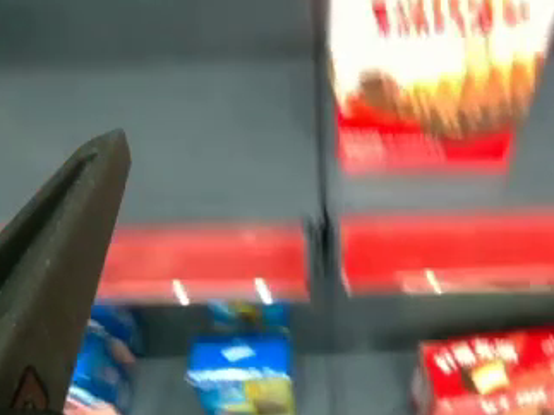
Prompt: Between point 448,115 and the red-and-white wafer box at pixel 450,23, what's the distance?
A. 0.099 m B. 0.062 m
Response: B.

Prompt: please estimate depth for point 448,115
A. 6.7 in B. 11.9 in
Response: B.

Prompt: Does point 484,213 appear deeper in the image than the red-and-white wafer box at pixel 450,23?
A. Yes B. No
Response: A.

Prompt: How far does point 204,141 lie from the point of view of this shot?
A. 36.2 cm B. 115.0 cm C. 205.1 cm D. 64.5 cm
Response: A.

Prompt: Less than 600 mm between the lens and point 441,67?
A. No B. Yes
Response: B.

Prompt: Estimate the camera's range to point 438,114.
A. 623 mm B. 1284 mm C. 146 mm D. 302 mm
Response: D.

